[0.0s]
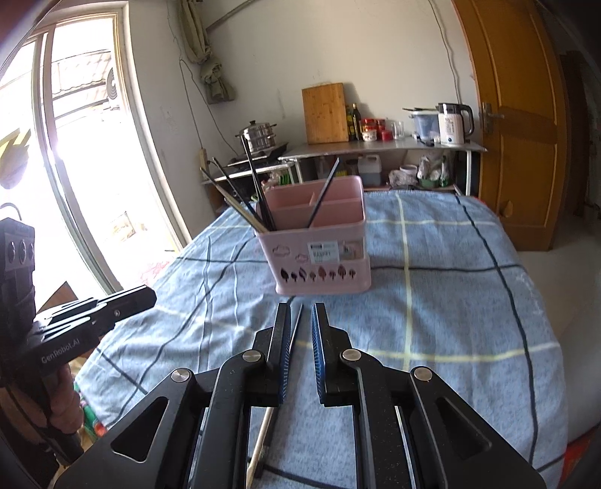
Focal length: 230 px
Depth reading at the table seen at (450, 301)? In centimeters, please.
25.5 cm
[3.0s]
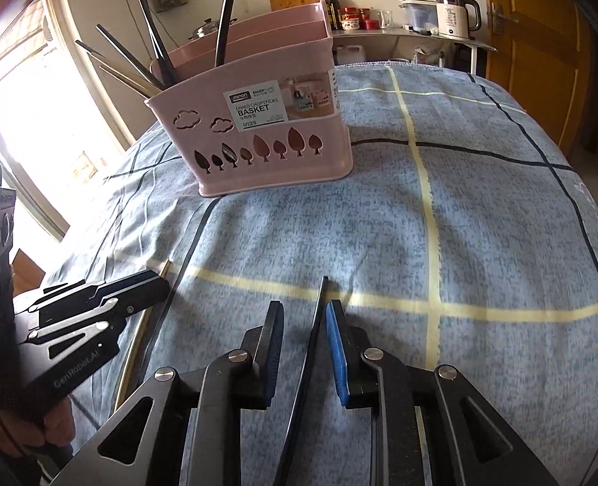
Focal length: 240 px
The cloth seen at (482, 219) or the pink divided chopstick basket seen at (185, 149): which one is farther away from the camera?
The pink divided chopstick basket
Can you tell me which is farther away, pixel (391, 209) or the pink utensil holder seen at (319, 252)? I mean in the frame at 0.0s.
Pixel (391, 209)
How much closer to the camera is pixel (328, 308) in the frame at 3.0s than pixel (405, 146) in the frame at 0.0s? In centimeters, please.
92.8 cm
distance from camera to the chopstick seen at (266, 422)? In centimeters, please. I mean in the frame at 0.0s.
19.0 cm
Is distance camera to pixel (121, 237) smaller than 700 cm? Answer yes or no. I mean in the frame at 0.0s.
Yes
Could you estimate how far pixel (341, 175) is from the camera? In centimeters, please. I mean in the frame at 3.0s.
18.5 cm
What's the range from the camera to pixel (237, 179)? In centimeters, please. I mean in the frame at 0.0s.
161.1 cm
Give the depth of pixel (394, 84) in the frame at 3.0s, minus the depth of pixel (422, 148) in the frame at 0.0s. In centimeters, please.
-69.3 cm
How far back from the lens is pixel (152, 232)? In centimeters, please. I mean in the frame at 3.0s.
20.1 cm
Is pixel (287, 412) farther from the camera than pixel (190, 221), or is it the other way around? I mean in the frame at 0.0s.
Pixel (190, 221)
